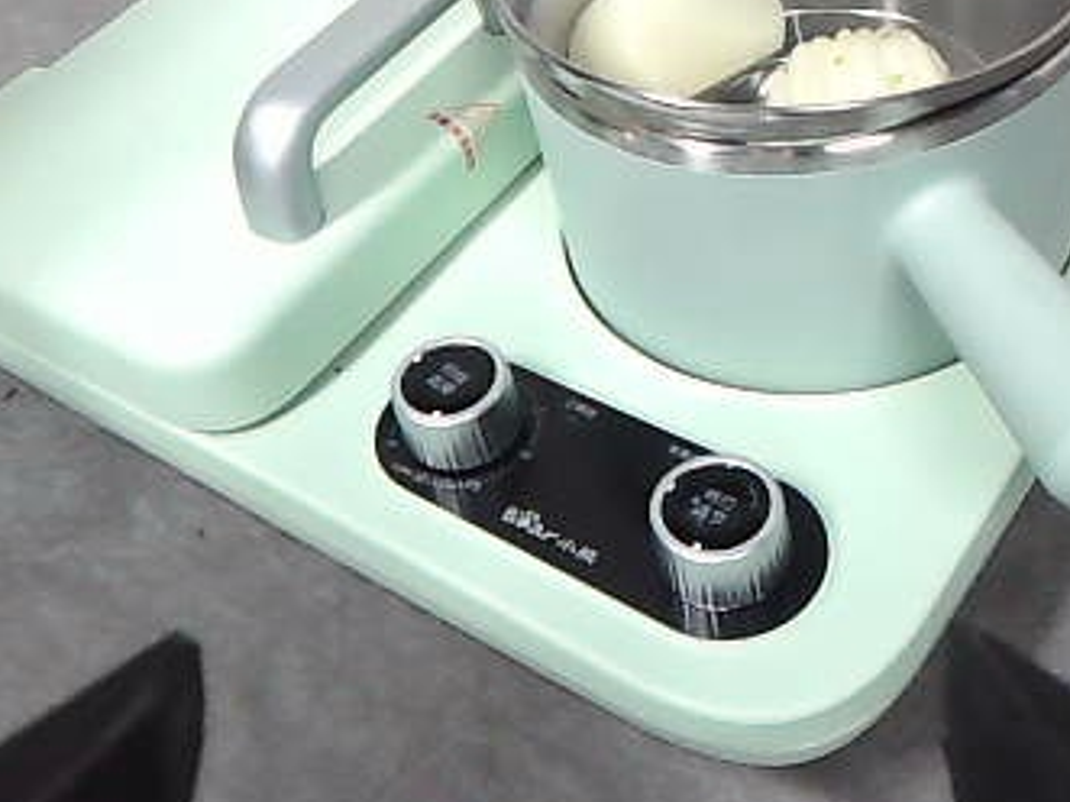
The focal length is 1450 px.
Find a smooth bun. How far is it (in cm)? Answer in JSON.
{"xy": [670, 14], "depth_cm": 40.5}
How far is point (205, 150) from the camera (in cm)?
45.4
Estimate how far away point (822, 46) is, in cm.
39.6
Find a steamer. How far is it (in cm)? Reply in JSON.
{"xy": [803, 237], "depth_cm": 35.2}
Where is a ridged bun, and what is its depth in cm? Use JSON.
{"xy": [855, 66], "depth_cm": 38.9}
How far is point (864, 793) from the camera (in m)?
0.371
